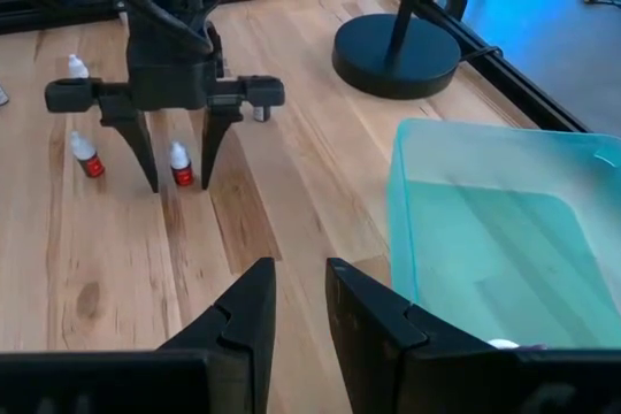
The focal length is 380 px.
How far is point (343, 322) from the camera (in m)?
0.087
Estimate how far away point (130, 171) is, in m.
0.362
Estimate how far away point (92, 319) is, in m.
0.275
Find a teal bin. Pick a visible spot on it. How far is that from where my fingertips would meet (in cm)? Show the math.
Where the fingertips would meet: at (305, 272), depth ≈ 10.9 cm
Teal bin: at (508, 197), depth ≈ 34.6 cm
Ahead = object depth − fingertip depth = 34.6 − 10.9 = 23.7 cm
Right of the fingertips ≈ 21.3 cm
Down from the fingertips ≈ -2.9 cm
Distance = √(ahead² + right² + down²) = √(23.7² + 21.3² + (-2.9)²) = 32.0 cm
